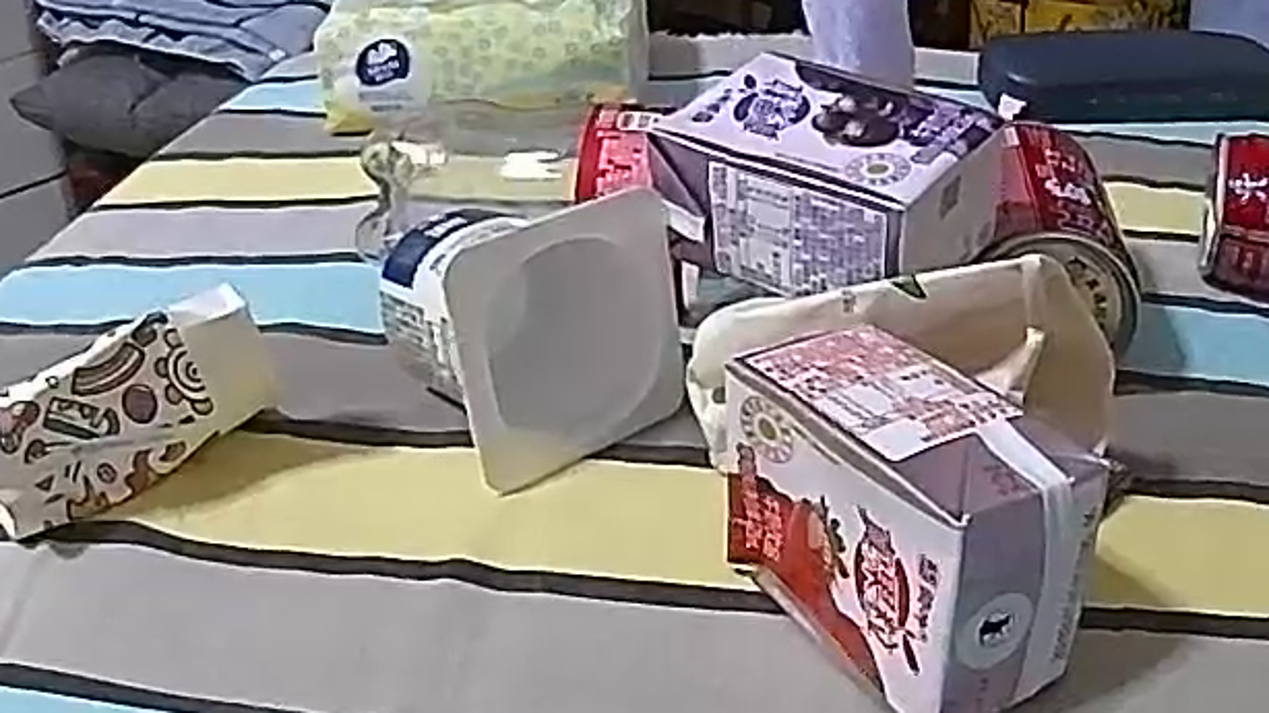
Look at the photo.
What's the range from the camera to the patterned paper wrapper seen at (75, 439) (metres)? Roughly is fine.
0.26 metres
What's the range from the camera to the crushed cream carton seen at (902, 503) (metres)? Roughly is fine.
0.21 metres
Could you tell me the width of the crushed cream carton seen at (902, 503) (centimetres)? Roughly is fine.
8 centimetres
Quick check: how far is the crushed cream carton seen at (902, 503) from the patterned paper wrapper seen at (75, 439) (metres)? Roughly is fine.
0.19 metres
